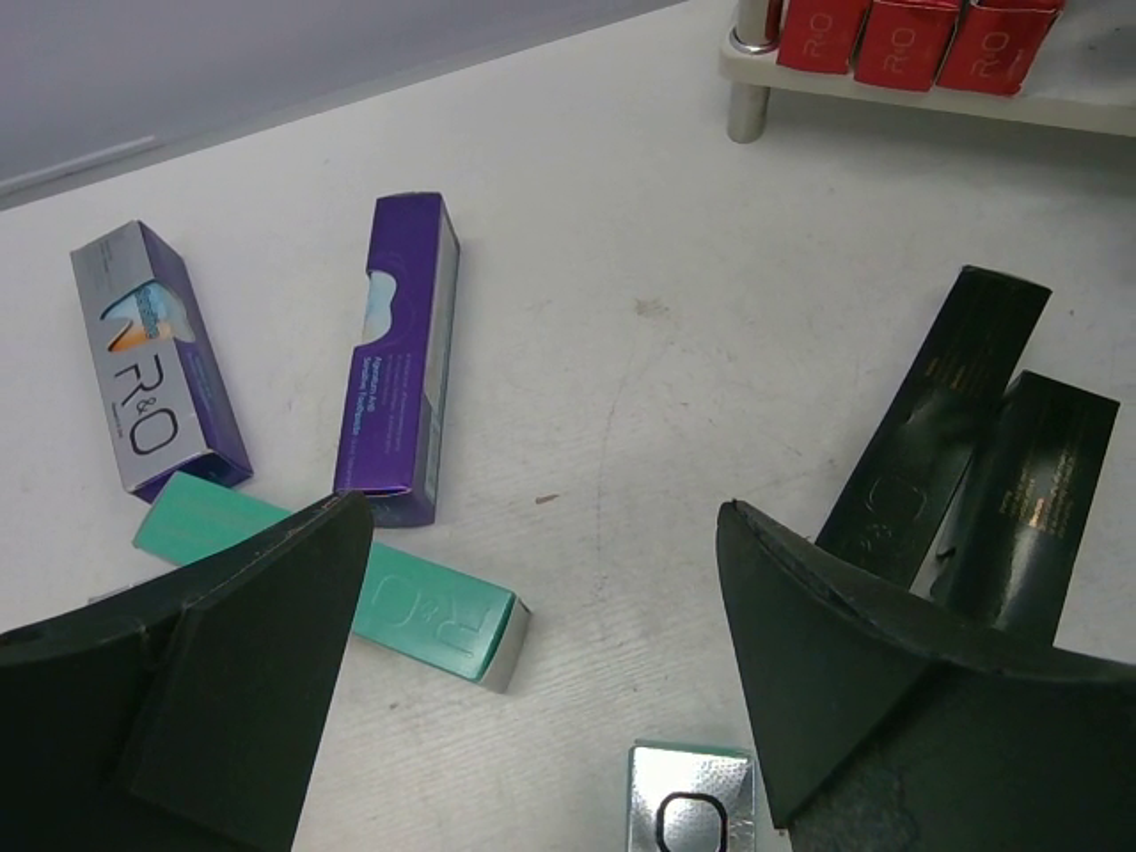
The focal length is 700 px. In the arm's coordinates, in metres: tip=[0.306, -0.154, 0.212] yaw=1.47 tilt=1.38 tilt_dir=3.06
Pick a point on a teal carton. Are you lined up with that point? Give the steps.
Teal carton: pixel (464, 625)
Going straight down, the gripper lands at: (604, 672)
Error right in the picture ≈ -0.054 m
Error up in the picture ≈ 0.012 m
Picture right, in the arm's axes = (cos(yaw), sin(yaw)) = (cos(1.47), sin(1.47)) = (0.101, 0.995)
Picture up, in the arm's axes = (-sin(yaw), cos(yaw)) = (-0.995, 0.101)
Move = error right · picture right + error up · picture up = -0.054 · (0.101, 0.995) + 0.012 · (-0.995, 0.101) = (-0.017, -0.053) m
Target = tip + move = (0.306, -0.154) + (-0.017, -0.053) = (0.289, -0.207) m
Length of the move = √((-0.017)² + (-0.053)²) = 0.056 m
Lined up (within 0.02 m)? 0.056 ≥ 0.02, so no
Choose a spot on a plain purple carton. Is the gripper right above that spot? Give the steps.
Plain purple carton: pixel (400, 362)
Going straight down, the gripper lands at: (604, 672)
Error right in the picture ≈ -0.098 m
Error up in the picture ≈ 0.142 m
Picture right, in the arm's axes = (cos(yaw), sin(yaw)) = (cos(1.47), sin(1.47)) = (0.101, 0.995)
Picture up, in the arm's axes = (-sin(yaw), cos(yaw)) = (-0.995, 0.101)
Move = error right · picture right + error up · picture up = -0.098 · (0.101, 0.995) + 0.142 · (-0.995, 0.101) = (-0.151, -0.083) m
Target = tip + move = (0.306, -0.154) + (-0.151, -0.083) = (0.155, -0.237) m
Length of the move = √((-0.151)² + (-0.083)²) = 0.172 m
Lined up (within 0.02 m)? 0.172 ≥ 0.02, so no
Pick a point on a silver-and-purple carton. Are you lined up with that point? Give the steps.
Silver-and-purple carton: pixel (167, 407)
Going straight down, the gripper lands at: (604, 672)
Error right in the picture ≈ -0.227 m
Error up in the picture ≈ 0.128 m
Picture right, in the arm's axes = (cos(yaw), sin(yaw)) = (cos(1.47), sin(1.47)) = (0.101, 0.995)
Picture up, in the arm's axes = (-sin(yaw), cos(yaw)) = (-0.995, 0.101)
Move = error right · picture right + error up · picture up = -0.227 · (0.101, 0.995) + 0.128 · (-0.995, 0.101) = (-0.150, -0.213) m
Target = tip + move = (0.306, -0.154) + (-0.150, -0.213) = (0.156, -0.367) m
Length of the move = √((-0.150)² + (-0.213)²) = 0.261 m
Lined up (within 0.02 m)? 0.261 ≥ 0.02, so no
